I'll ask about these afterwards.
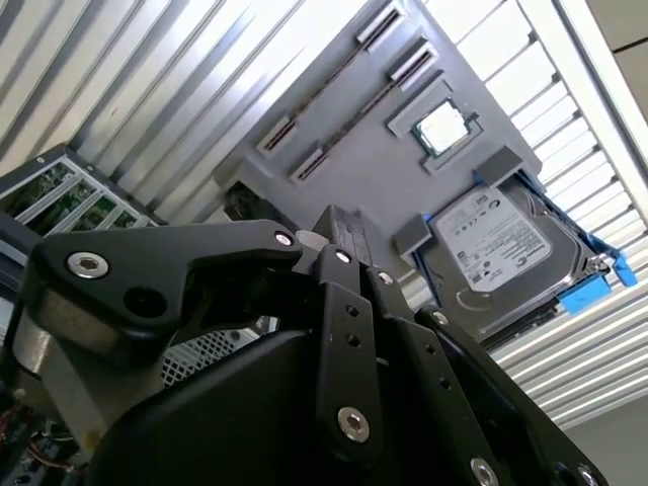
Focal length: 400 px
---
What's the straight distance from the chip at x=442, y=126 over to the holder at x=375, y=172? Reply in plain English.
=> That's roughly 6.7 centimeters.
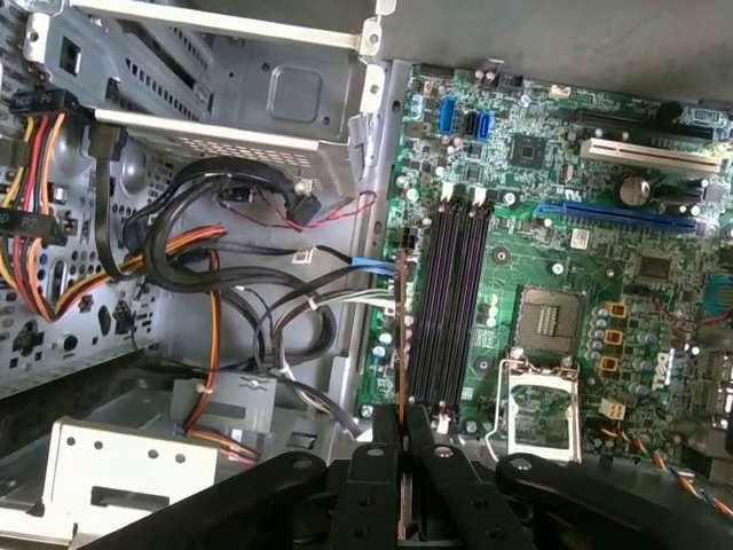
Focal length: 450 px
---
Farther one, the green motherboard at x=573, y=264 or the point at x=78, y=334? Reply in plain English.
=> My answer is the green motherboard at x=573, y=264.
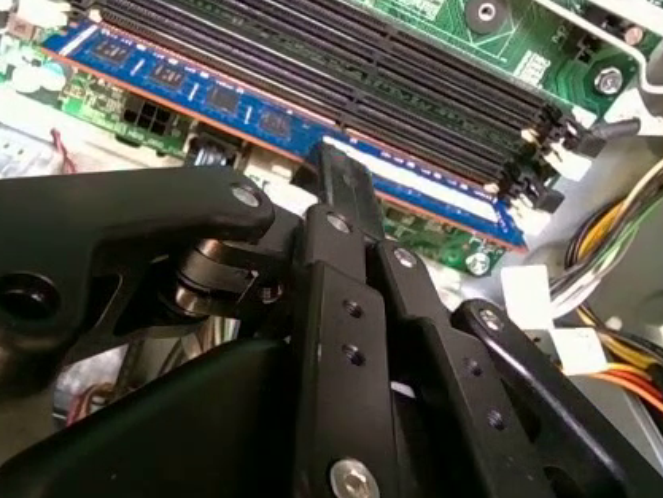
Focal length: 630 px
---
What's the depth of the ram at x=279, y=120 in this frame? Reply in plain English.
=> Roughly 16.4 centimeters.
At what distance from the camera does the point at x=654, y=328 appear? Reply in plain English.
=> 25.6 centimeters or so.
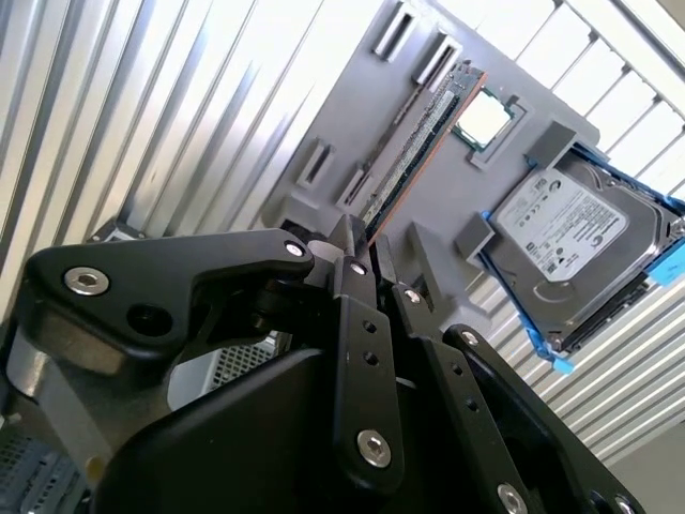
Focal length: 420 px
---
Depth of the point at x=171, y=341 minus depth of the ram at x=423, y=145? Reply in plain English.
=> Roughly -7.0 centimeters.
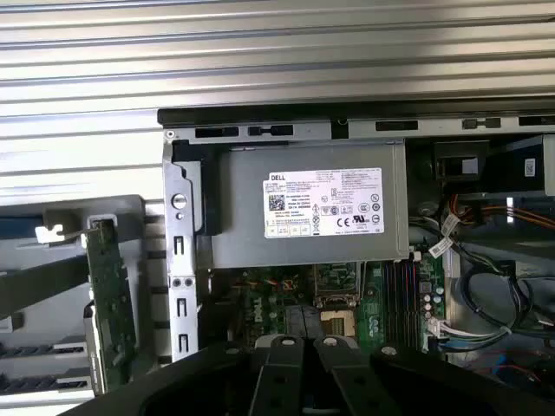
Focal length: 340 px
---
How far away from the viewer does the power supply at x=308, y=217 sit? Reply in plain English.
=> That's 22.2 centimeters.
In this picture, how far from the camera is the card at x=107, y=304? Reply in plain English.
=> I'd estimate 31.4 centimeters.
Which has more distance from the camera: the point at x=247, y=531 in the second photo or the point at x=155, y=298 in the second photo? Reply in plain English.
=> Probably the point at x=155, y=298 in the second photo.
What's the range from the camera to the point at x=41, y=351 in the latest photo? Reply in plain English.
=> It's 35.7 centimeters away.
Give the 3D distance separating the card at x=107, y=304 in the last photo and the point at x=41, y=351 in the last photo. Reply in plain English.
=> Somewhere around 12.0 centimeters.
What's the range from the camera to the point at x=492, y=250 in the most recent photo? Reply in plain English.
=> Roughly 30.8 centimeters from the viewpoint.
